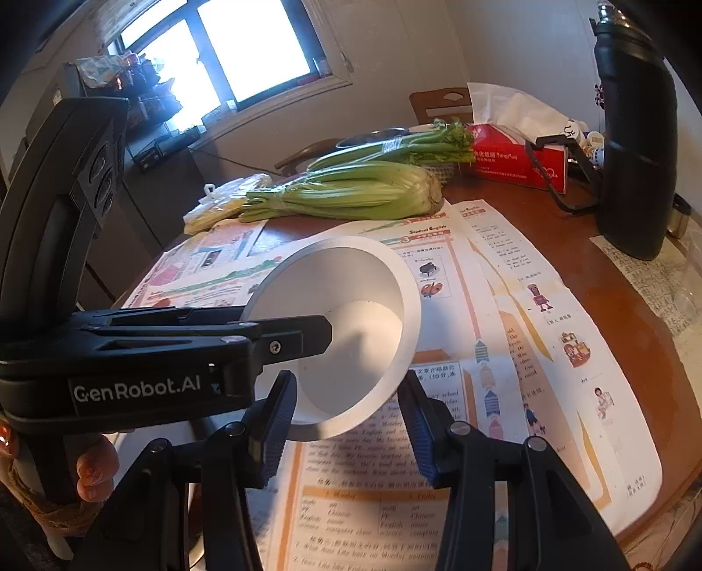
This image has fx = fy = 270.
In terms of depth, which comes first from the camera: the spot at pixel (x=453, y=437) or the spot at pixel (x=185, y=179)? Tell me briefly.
The closer one is the spot at pixel (x=453, y=437).
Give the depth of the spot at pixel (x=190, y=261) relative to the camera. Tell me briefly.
That's 0.444 m.
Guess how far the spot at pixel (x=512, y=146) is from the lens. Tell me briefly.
Roughly 0.276 m.
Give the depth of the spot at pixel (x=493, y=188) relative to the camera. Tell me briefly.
Approximately 0.324 m.
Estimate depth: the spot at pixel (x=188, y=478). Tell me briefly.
The camera is 0.060 m from the spot at pixel (x=188, y=478).
